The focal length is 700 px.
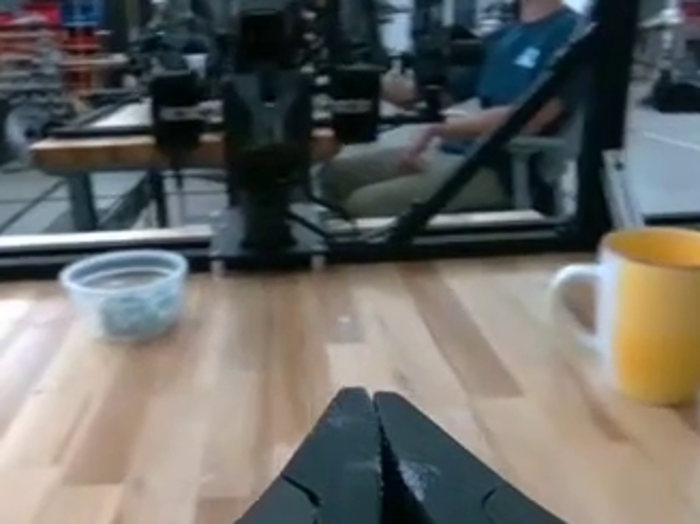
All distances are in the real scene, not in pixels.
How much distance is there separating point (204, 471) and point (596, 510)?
222 mm

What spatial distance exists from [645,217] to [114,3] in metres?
4.17

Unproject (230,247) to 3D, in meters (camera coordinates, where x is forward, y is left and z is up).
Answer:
(0.751, 0.131, 0.016)

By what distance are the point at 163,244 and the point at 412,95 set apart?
1.17 metres

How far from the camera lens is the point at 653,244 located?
0.50 m

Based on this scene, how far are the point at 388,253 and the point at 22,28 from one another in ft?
14.08

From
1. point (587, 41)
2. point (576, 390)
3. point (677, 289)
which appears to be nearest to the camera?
point (677, 289)

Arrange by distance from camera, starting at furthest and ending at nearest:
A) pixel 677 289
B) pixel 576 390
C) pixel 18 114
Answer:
pixel 18 114, pixel 576 390, pixel 677 289

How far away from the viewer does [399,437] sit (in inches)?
3.41

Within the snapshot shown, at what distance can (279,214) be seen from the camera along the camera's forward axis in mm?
748

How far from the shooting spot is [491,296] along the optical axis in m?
0.66

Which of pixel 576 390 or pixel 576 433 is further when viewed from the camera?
pixel 576 390

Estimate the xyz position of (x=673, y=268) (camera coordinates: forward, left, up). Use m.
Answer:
(0.432, -0.197, -0.004)

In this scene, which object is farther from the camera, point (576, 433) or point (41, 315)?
point (41, 315)

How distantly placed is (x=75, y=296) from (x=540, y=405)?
0.38 meters

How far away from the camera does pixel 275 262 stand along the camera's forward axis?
0.74 m

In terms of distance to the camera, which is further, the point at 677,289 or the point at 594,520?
the point at 677,289

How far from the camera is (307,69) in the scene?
0.57 meters

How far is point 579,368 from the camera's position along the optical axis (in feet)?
1.71

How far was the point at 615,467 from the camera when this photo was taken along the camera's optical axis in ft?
1.32

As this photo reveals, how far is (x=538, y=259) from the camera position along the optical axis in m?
0.76

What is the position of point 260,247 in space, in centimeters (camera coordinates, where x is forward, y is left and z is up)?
(75.0, 9.8, 1.6)

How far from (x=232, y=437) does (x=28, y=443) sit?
5.23 inches
